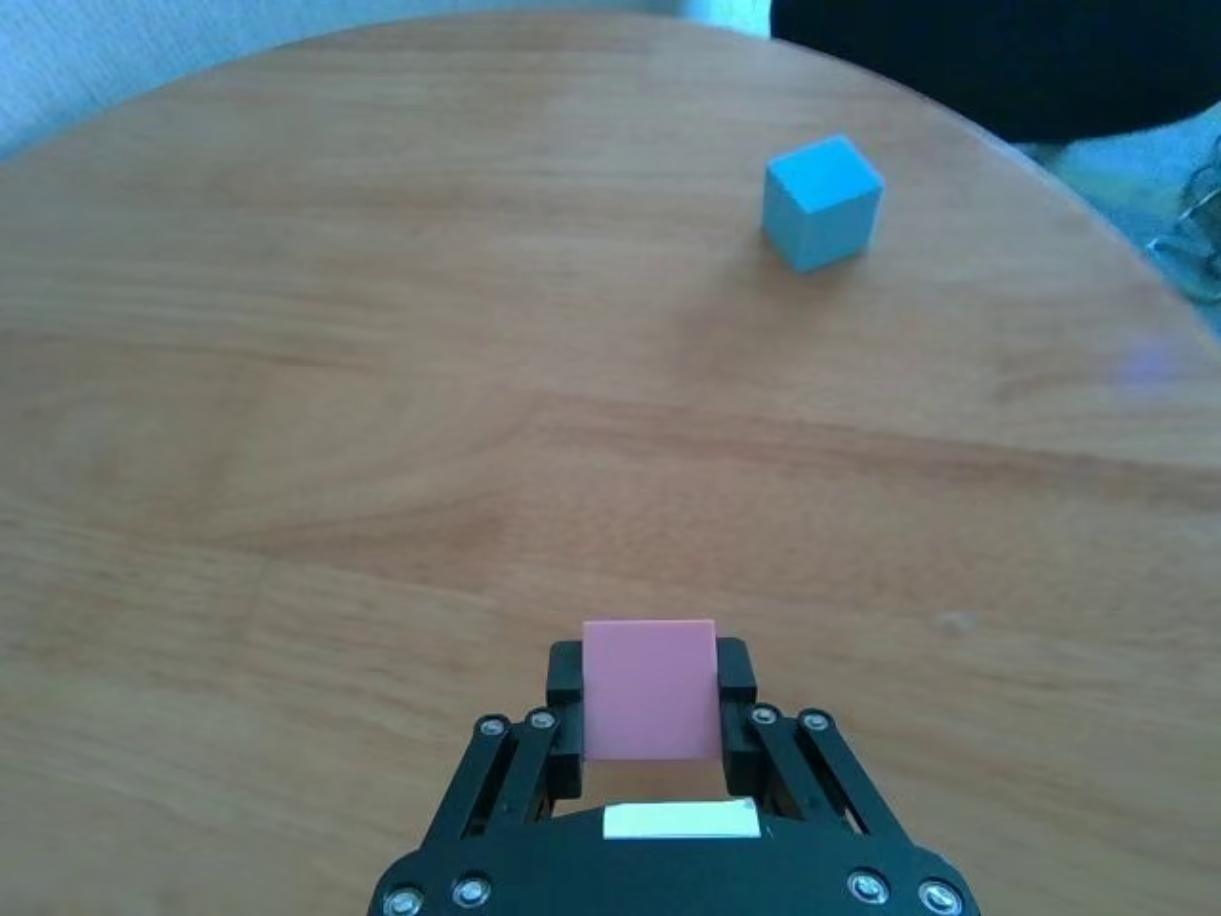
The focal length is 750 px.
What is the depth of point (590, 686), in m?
0.16
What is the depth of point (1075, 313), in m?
0.26
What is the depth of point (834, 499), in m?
0.23
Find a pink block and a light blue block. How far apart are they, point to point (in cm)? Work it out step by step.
Pink block: pixel (649, 687), depth ≈ 16.1 cm
Light blue block: pixel (823, 201), depth ≈ 25.5 cm
Gap across the image ≈ 15.3 cm
Depth gap = 25.5 - 16.1 = 9.4 cm
Distance = √(gap across the image² + depth gap²) = √(15.3² + 9.4²) = 18.0 cm
